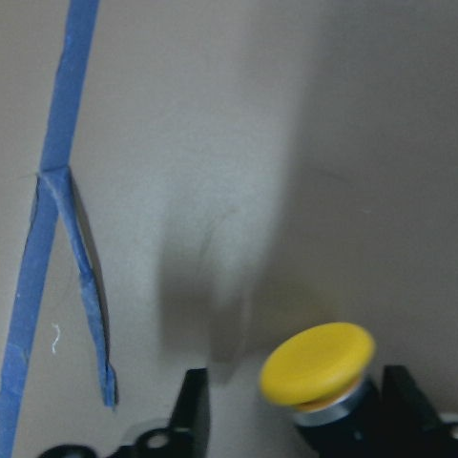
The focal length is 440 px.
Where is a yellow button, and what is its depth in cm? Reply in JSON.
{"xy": [315, 366], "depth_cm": 13.4}
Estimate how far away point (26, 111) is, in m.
0.155
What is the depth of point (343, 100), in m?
0.151
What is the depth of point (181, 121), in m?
0.154
